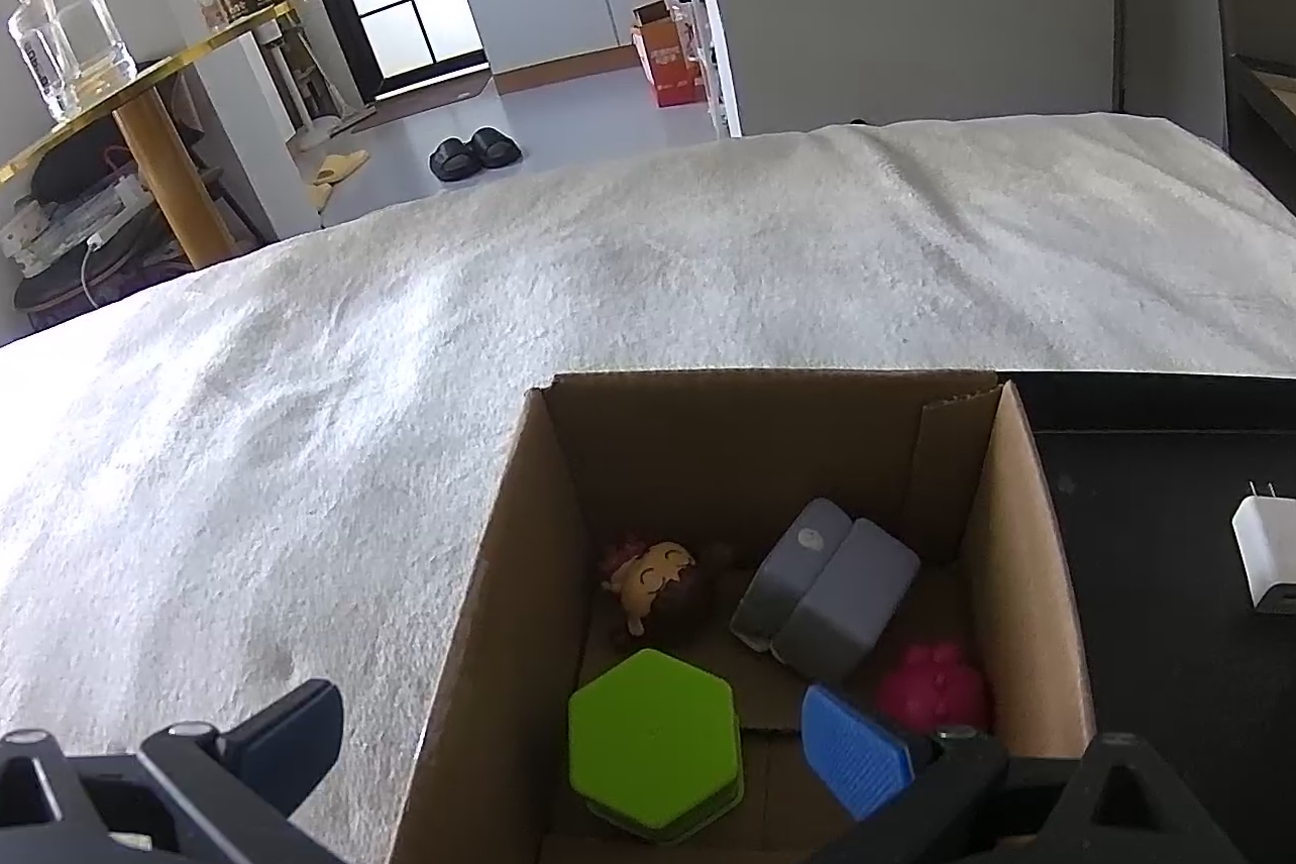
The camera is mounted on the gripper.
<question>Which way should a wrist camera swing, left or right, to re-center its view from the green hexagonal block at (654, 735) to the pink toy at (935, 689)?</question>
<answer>Right.</answer>
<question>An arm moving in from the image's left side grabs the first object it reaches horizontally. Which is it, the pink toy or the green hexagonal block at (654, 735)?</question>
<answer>The green hexagonal block.</answer>
